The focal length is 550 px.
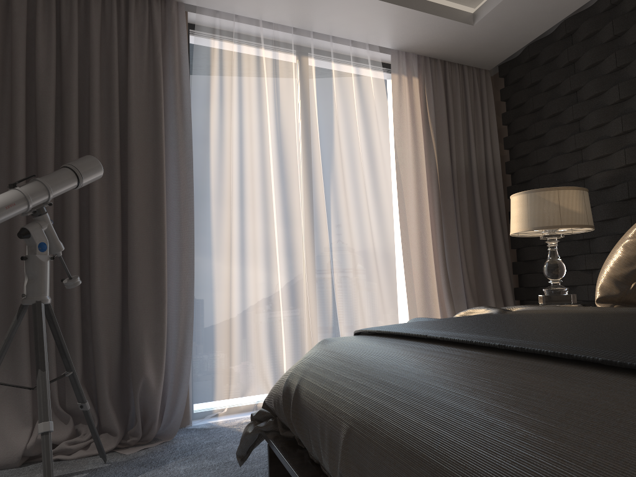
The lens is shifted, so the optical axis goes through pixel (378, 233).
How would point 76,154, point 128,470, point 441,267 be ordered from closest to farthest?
point 128,470
point 76,154
point 441,267

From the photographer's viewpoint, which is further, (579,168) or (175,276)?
(579,168)

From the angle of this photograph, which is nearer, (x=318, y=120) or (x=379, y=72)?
(x=318, y=120)

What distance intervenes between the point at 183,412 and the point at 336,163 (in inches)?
71.3

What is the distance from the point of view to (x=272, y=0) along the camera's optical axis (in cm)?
331

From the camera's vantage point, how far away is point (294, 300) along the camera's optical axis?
3.47 meters

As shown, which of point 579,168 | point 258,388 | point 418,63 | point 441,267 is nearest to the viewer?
point 258,388

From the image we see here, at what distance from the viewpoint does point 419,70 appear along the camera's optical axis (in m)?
4.21

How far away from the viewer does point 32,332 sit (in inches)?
107

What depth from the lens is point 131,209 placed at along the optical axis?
115 inches

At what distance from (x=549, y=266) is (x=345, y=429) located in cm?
217

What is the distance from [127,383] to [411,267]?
1967mm

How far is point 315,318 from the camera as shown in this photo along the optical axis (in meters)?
3.60

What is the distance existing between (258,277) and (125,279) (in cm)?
76

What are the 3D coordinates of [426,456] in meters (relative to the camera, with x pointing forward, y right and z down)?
(0.87, 0.08, 0.35)

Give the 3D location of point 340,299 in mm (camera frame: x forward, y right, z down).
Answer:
(3698, -258, 451)

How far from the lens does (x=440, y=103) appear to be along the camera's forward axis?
13.9 feet

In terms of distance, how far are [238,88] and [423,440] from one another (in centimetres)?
303

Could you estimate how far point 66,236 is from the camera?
278 cm

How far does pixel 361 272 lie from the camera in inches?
149

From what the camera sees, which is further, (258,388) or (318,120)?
(318,120)

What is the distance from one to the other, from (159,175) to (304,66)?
4.15 feet

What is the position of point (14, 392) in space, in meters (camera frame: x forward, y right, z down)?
(2.58, -1.71, 0.75)
